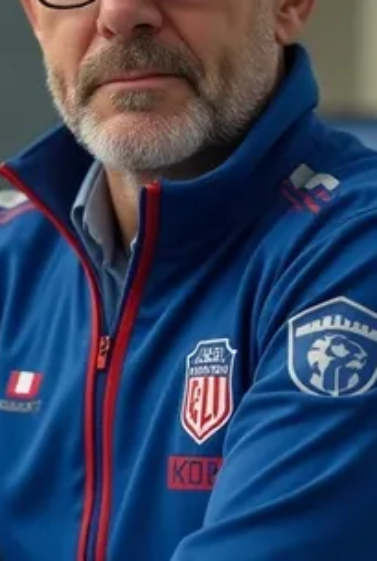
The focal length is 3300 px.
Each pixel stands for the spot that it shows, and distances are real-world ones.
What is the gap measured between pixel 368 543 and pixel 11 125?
771 cm

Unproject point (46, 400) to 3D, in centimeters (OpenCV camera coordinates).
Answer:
(-12, 10, 272)

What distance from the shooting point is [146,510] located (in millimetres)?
2539

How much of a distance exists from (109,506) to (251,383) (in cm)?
18

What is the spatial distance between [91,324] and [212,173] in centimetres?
19

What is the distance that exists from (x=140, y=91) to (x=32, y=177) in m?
0.18

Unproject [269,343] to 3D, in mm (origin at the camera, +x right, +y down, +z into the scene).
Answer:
(60, 46, 2450)

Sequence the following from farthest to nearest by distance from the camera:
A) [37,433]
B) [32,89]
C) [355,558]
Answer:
1. [32,89]
2. [37,433]
3. [355,558]

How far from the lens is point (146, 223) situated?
2627 millimetres

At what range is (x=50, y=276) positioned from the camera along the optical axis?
2.87 meters

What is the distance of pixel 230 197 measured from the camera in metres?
2.62

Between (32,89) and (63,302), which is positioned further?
(32,89)

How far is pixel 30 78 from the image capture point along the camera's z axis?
9.95 meters

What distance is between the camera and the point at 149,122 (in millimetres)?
2733

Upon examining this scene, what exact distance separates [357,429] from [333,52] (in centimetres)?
851

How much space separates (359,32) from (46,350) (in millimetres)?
7949

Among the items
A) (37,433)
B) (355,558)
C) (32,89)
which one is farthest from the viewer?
(32,89)

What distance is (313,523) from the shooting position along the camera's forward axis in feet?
7.34

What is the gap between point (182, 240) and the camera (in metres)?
2.63

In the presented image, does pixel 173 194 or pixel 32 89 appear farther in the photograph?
pixel 32 89

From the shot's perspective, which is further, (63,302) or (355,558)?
(63,302)

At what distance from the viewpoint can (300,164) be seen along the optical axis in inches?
104

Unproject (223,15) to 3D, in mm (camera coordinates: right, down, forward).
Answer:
(29, -220, 2742)
